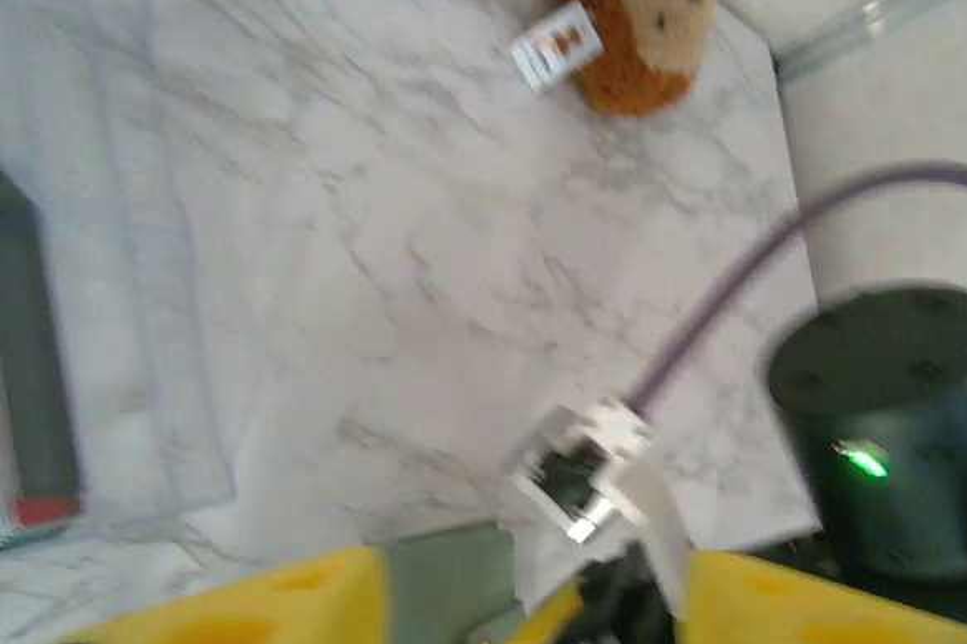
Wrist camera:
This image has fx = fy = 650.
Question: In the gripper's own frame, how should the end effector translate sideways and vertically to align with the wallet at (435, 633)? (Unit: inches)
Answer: Left: 1.8 inches / down: 6.9 inches

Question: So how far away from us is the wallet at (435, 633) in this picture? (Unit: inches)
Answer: Approximately 11.7 inches

